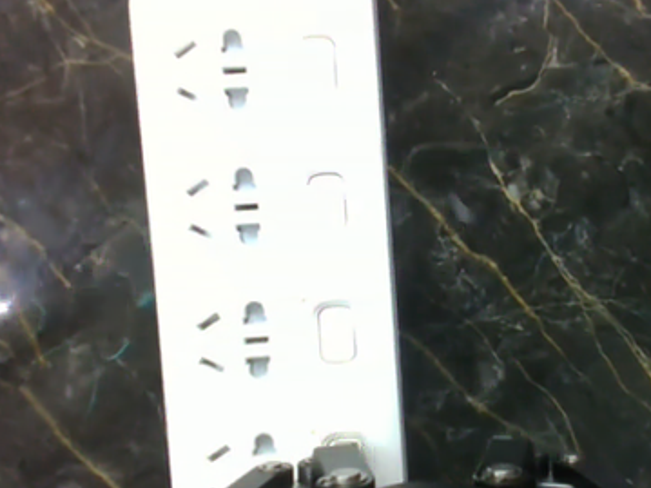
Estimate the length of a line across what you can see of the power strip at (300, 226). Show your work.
Actual size ≈ 7.1 cm
Endpoints: (151, 240), (386, 219)
Size in pixels = √((386 − 151)² + (240 − 219)²) = 236 px
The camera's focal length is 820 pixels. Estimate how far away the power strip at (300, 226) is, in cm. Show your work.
Distance = focal length × actual size ÷ size in pixels = 820 × 7.1 ÷ 236 = 24.7 cm
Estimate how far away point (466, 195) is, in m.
0.273
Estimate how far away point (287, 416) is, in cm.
25.1
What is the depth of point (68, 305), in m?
0.274
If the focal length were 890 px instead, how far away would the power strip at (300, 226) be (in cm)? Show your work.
Distance = focal length × actual size ÷ size in pixels = 890 × 7.1 ÷ 236 = 26.8 cm
